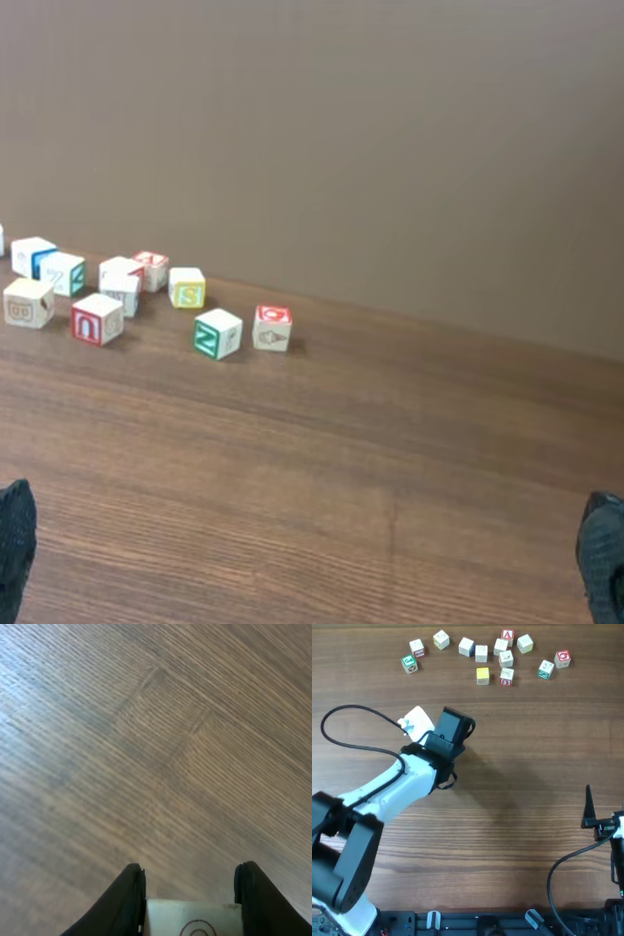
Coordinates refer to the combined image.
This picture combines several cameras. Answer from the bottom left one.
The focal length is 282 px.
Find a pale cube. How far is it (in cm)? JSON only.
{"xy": [193, 918], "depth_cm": 7.8}
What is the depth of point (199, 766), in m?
0.154
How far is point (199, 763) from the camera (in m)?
0.155
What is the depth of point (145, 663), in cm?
15.2
